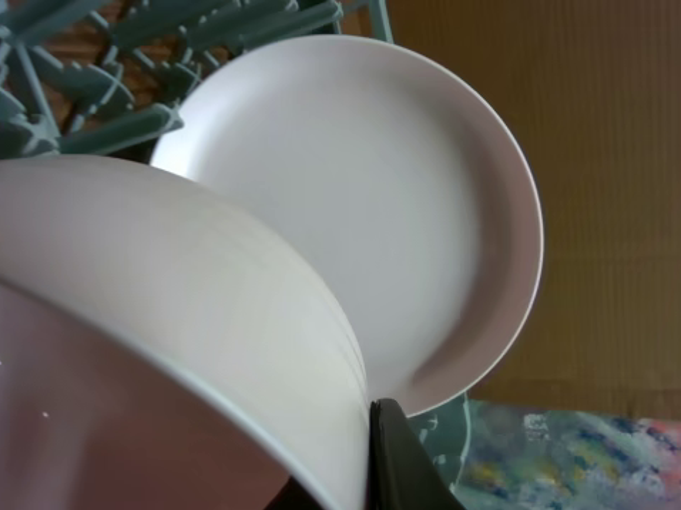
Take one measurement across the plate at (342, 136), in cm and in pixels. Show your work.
True span ≈ 16.9 cm
Opposite edges: (246, 55), (513, 340)
Apparent span = sqrt((513 - 246)^2 + (340 - 55)^2) = 391 px
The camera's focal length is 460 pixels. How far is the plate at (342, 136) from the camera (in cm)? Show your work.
Depth = focal length * true span / apparent span = 460 * 16.9 / 391 = 19.9 cm
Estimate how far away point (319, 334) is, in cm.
8.4
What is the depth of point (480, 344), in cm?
22.2
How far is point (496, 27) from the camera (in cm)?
45.1
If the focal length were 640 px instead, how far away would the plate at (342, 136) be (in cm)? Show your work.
Depth = focal length * true span / apparent span = 640 * 16.9 / 391 = 27.7 cm
